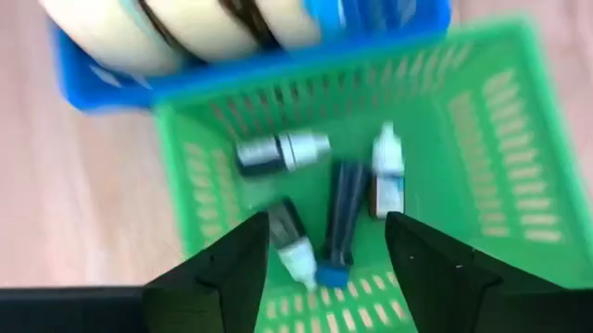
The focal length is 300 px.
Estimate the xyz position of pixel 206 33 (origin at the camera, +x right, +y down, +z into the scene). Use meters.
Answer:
(-0.038, -0.055, 0.121)

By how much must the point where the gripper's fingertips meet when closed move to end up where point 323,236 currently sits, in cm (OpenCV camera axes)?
(0.4, 2.0, 6.4)

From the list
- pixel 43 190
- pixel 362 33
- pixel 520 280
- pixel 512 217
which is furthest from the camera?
pixel 43 190

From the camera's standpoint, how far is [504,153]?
142mm

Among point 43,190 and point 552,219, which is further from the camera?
point 43,190

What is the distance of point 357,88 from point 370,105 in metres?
0.028

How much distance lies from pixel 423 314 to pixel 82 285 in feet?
0.607

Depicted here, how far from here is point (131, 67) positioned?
0.414ft

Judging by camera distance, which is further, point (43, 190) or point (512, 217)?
point (43, 190)

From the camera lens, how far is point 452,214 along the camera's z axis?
17.6 cm

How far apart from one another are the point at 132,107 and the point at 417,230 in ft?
0.387

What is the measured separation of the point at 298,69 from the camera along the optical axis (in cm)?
12.3

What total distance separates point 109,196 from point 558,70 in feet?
0.927

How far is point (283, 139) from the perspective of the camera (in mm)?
163

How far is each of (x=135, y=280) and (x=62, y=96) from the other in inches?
4.69

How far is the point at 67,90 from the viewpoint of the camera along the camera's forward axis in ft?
0.385

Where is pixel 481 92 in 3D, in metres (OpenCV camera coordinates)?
(0.090, -0.038, 0.147)

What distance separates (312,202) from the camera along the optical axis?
175mm

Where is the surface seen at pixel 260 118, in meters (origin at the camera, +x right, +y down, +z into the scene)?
(-0.020, -0.026, 0.155)

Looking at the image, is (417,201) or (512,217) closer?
(512,217)

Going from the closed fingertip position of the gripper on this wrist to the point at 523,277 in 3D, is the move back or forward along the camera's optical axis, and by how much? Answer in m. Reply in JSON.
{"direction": "back", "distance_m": 0.049}

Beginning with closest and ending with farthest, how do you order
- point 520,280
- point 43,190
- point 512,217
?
1. point 520,280
2. point 512,217
3. point 43,190

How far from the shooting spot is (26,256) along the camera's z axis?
0.566 ft

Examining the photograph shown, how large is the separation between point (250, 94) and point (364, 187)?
8.1 cm

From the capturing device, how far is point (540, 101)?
0.397ft

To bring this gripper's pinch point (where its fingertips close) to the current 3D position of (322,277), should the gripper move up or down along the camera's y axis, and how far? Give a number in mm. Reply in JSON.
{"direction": "down", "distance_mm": 39}

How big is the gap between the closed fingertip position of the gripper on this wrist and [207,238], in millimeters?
52
